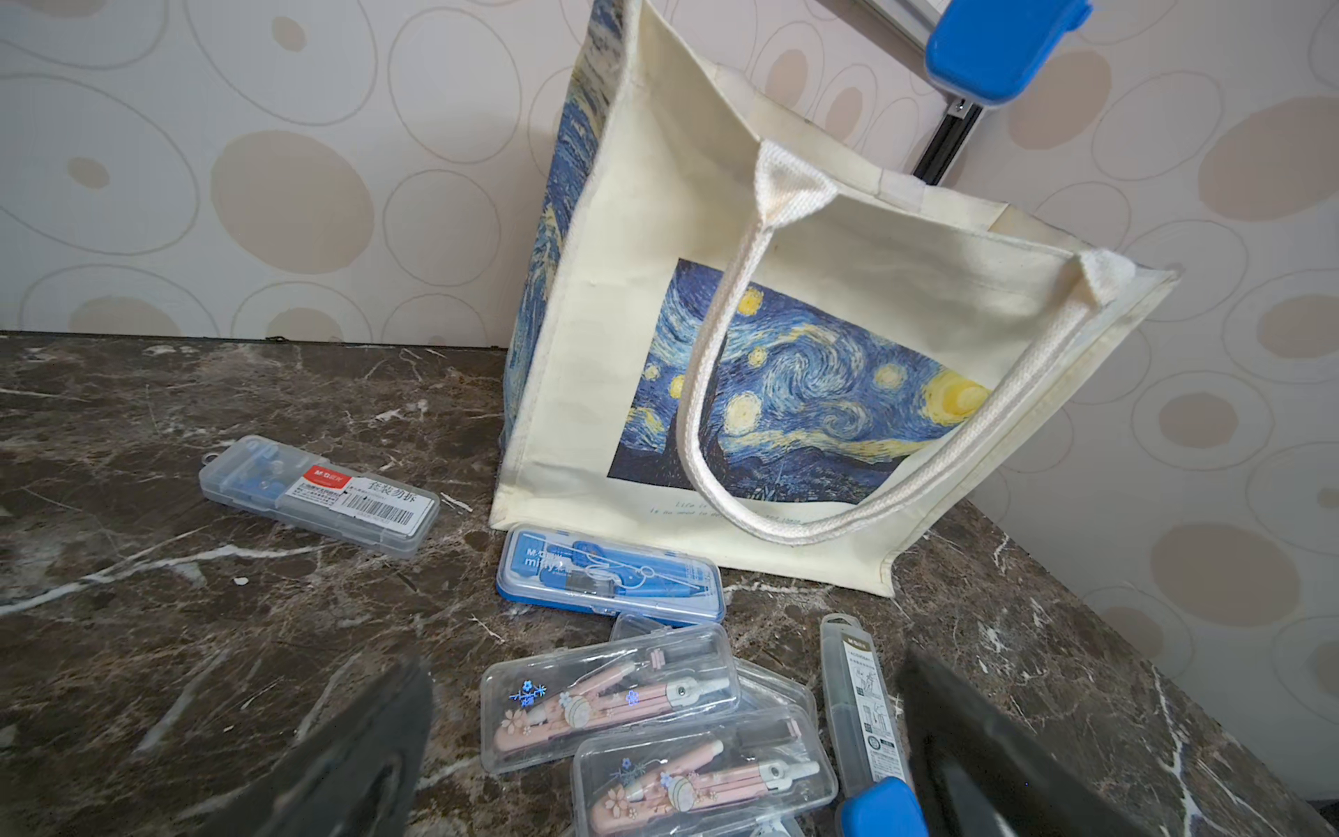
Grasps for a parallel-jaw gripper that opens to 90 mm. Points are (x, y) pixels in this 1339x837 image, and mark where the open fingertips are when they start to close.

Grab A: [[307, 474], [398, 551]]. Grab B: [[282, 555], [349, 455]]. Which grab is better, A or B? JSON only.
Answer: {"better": "B", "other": "too_narrow"}

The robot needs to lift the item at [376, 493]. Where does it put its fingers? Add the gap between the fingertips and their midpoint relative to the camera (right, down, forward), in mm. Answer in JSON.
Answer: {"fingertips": [[287, 559], [365, 462]], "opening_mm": 81, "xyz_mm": [-211, 52, 297]}

